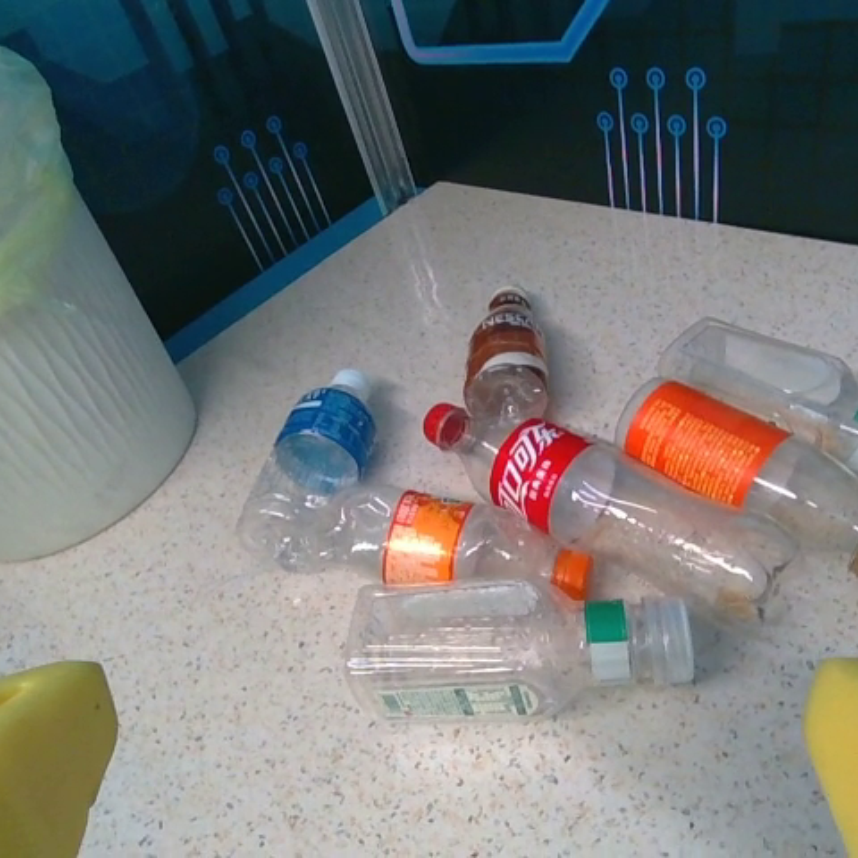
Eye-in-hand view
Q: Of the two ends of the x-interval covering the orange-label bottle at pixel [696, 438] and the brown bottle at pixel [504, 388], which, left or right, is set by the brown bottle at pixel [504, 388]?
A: Left.
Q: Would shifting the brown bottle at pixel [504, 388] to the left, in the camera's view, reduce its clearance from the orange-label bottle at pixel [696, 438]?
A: No.
